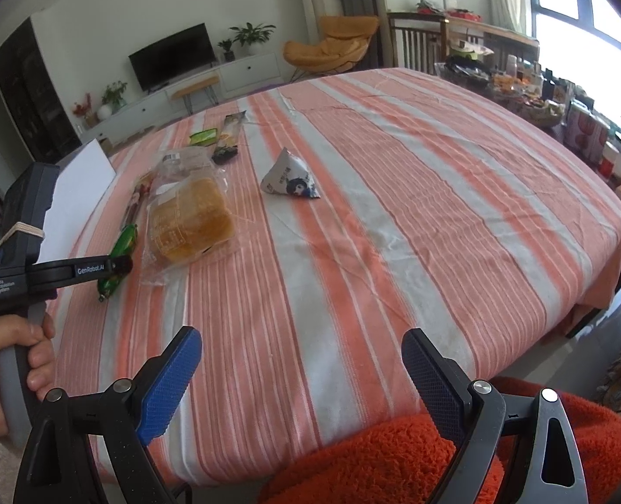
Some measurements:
Query: farther from camera: the surface at (192, 126) than the surface at (139, 191)? Write 1 for yes and 0 for no.
Result: 1
Query: Please tell me whether the surface at (471, 135) or the tabletop at pixel (433, 193) is farther from the camera.
Result: the surface at (471, 135)
Query: closer one? the surface at (352, 60) / the surface at (199, 213)
Result: the surface at (199, 213)
Query: Could you work out the distance between the tabletop at pixel (433, 193) and the surface at (199, 213)?
Result: 9.0 inches
Query: distance camera the surface at (271, 73)
Result: 93.9 inches
